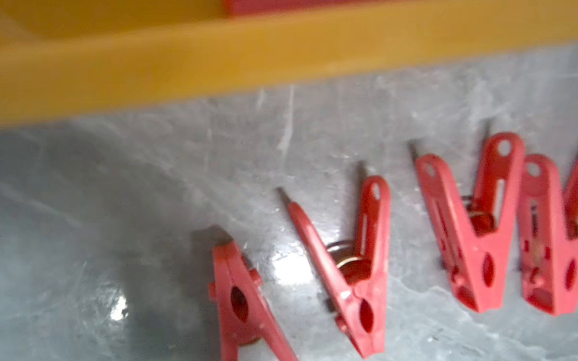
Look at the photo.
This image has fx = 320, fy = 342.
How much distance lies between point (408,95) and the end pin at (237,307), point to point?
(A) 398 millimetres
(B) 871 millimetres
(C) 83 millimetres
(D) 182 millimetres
C
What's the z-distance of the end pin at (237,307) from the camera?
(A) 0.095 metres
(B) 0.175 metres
A
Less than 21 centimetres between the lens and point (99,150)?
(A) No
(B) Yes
B
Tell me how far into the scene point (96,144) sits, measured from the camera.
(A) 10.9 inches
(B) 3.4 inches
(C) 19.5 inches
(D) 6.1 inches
B
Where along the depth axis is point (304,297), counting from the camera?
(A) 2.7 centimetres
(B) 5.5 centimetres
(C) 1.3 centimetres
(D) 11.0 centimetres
D
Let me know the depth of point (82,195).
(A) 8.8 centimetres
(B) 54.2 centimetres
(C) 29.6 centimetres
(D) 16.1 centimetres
A
